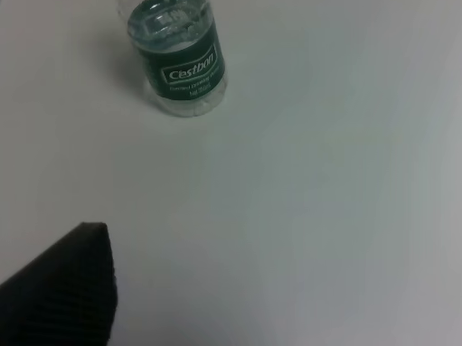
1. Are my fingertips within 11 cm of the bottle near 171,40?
No
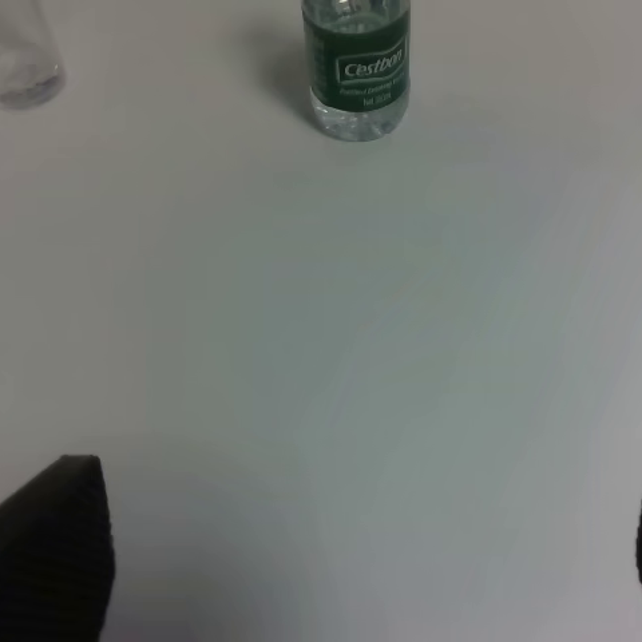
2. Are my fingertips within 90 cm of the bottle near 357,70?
Yes
